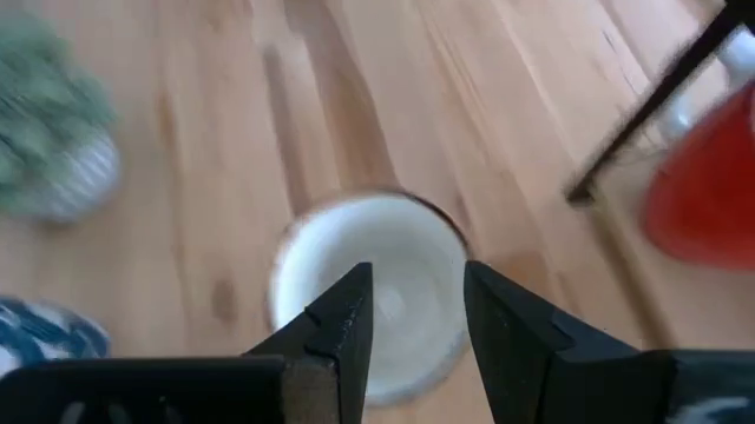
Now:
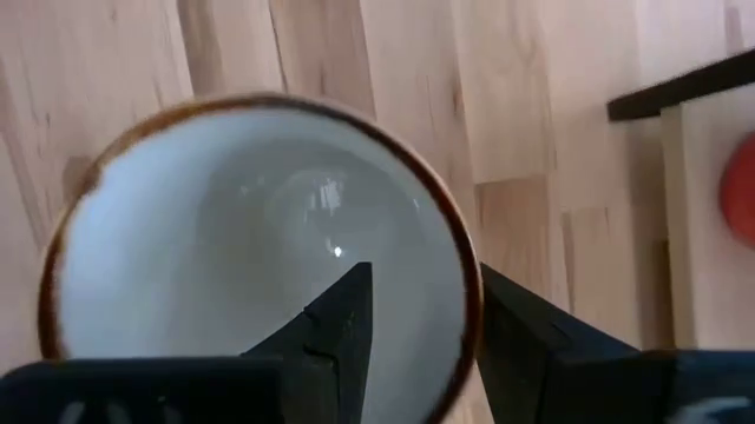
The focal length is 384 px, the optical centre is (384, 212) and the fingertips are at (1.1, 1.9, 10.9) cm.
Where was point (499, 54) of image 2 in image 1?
[484, 179]
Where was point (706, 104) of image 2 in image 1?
[612, 180]
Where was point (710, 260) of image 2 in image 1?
[667, 288]
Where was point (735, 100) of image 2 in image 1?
[629, 175]
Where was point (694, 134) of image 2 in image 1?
[613, 198]
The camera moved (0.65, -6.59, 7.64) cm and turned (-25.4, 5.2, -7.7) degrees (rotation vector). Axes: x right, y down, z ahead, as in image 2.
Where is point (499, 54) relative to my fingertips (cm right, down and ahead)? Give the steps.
In image 1: (484, 179)
Lens distortion: small
With the camera's turn undone = (484, 179) rotated by (25.4, -5.2, 7.7) degrees = (475, 5)
Disparity in y = 5 - 54 = -49 px
Pixels from centre = 5 - 212 = -207 px
Depth = (focal length · move down - pixels from centre · move ahead) / disparity = (384 · (-6.59) - (-207) · 7.64) / (-49) = (-2530.56 - (-1581.48)) / (-49) = -949.08 / (-49) = 19.4 cm
Right of the camera = (x - centre x) · depth / focal length = (499 - 384) · 19.4 / 384 = 5.8 cm
Down from the camera = (y - centre y) · depth / focal length = (54 - 212) · 19.4 / 384 = -8.0 cm
From the fingertips = (right, down, depth) - fingertips = (5.8, -8.0, 19.4) - (1.1, 1.9, 10.9) = (4.7, -9.9, 8.5) cm
Between the fingers? no
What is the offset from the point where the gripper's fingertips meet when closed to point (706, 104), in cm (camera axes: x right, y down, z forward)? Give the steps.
In image 1: (612, 180)
Lens distortion: small
With the camera's turn undone = (612, 180) rotated by (25.4, -5.2, 7.7) degrees = (606, 30)
Disparity in x = 606 - 706 = -100 px
Pixels from centre = 606 - 384 = 222 px
Depth = (focal length · move right - pixels from centre · move ahead) / disparity = (384 · 0.65 - 222 · 7.64) / (-100) = (249.6 - 1696.08) / (-100) = -1446.48 / (-100) = 14.5 cm
Right of the camera ≈ 12.3 cm
Down from the camera ≈ -4.2 cm
From the fingertips = (right, down, depth) - fingertips = (12.3, -4.2, 14.5) - (1.1, 1.9, 10.9) = (11.2, -6.1, 3.6) cm
Between the fingers? no
